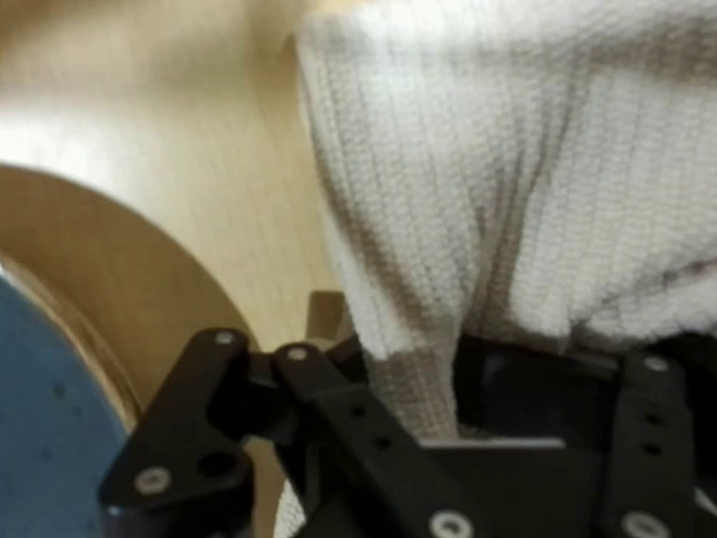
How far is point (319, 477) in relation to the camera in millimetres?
108

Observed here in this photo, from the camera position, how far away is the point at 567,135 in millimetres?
133

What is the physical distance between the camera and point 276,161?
0.493 feet

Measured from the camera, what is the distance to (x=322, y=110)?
13.3 cm

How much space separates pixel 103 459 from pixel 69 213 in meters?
0.08

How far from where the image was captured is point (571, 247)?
136mm

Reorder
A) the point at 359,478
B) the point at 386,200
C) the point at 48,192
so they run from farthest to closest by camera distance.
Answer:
1. the point at 48,192
2. the point at 386,200
3. the point at 359,478

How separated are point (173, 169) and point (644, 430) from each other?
0.418ft

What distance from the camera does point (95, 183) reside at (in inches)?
6.05

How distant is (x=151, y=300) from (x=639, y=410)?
12.8 centimetres

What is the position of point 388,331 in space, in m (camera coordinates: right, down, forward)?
(0.007, 0.015, 0.134)

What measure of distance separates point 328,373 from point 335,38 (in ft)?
0.26

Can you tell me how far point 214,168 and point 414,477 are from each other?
0.10 metres

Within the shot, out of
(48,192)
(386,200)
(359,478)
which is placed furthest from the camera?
(48,192)

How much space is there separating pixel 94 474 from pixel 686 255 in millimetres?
181

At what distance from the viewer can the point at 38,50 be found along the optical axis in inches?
5.75

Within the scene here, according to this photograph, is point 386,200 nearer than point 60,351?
Yes

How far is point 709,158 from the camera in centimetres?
12.9

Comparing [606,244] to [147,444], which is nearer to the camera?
[147,444]

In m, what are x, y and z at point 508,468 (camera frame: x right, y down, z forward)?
(0.025, 0.033, 0.093)

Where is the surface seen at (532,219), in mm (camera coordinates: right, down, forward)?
(42, -12, 138)

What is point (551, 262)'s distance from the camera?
137 millimetres

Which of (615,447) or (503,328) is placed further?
(503,328)
